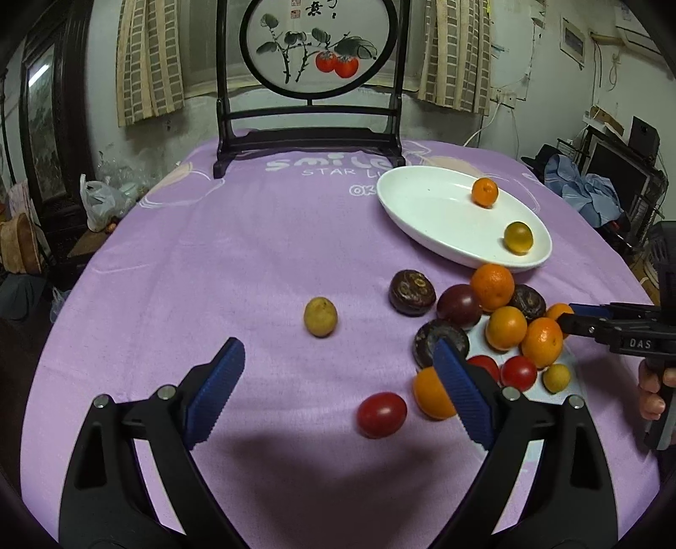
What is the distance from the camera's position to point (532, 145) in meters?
1.042

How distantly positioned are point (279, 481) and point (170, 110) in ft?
3.892

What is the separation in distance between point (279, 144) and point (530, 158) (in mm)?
1429

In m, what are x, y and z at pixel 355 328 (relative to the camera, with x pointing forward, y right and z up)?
(0.200, 0.013, -0.048)

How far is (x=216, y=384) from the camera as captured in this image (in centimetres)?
7.9

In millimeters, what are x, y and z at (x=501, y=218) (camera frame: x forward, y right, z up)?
(345, 257, 78)

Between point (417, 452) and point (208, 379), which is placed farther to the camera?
point (417, 452)

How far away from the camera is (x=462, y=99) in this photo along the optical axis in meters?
0.785

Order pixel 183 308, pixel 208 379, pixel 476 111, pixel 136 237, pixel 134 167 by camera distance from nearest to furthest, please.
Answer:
1. pixel 208 379
2. pixel 183 308
3. pixel 136 237
4. pixel 476 111
5. pixel 134 167

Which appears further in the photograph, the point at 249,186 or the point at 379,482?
the point at 249,186

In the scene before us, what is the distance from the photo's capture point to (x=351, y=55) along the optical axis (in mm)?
340

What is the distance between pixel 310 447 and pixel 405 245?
22.2cm

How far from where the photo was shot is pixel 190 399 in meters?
0.064

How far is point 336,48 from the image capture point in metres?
0.335

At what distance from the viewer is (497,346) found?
174 millimetres

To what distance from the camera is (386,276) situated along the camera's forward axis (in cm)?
24.3

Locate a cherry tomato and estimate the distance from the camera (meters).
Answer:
(381, 414), 0.127 meters

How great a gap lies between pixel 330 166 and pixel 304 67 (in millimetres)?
207
